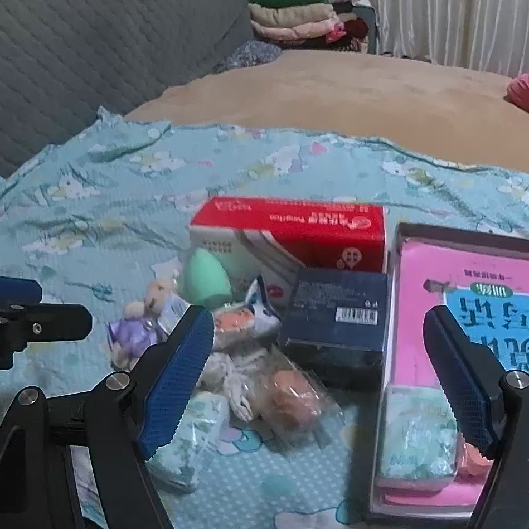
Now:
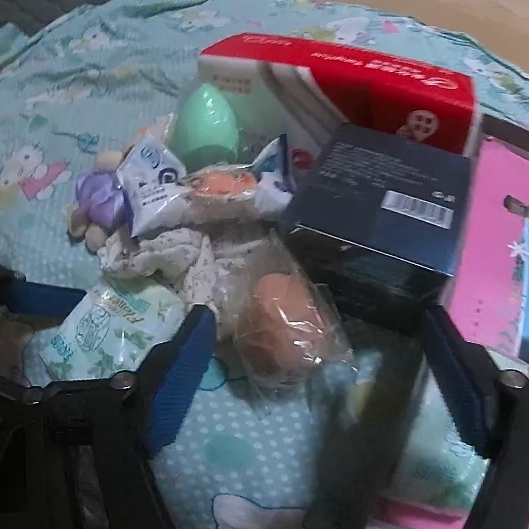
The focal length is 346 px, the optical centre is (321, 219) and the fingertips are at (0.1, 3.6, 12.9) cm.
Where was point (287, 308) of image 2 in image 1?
[295, 387]
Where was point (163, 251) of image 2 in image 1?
[210, 370]
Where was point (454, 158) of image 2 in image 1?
[375, 276]
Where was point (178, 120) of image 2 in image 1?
[185, 278]
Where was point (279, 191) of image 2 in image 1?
[267, 316]
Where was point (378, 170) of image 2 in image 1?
[329, 296]
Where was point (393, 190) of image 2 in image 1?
[340, 306]
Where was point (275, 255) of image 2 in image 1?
[277, 359]
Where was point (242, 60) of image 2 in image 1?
[222, 229]
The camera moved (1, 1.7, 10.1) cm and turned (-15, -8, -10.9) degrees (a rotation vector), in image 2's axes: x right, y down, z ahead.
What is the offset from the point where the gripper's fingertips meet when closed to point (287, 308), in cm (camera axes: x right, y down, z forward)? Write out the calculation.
Same point in image 1: (295, 387)
Lens distortion: too large to triangulate
Depth by eye: about 12.9 cm
Right of the camera = (x - centre x) * depth / focal length = (287 - 321) * 12.9 / 346 = -1.3 cm
Down from the camera = (y - centre y) * depth / focal length = (308 - 219) * 12.9 / 346 = 3.3 cm
From the fingertips = (right, down, depth) - fingertips = (-1.3, 3.3, 12.9) - (0.1, 3.6, 12.9) = (-1.4, -0.3, 0.0) cm
Would closing now pinch that exact spot? yes
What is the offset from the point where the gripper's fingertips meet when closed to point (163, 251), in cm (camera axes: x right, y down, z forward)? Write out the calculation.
Same point in image 1: (210, 370)
Lens distortion: too large to triangulate
Depth by eye: about 14.6 cm
Right of the camera: about -7.3 cm
Down from the camera: about 1.5 cm
From the fingertips = (right, down, depth) - fingertips = (-7.3, 1.5, 14.6) - (0.1, 3.6, 12.9) = (-7.4, -2.1, 1.7) cm
Would closing now pinch that exact spot? no
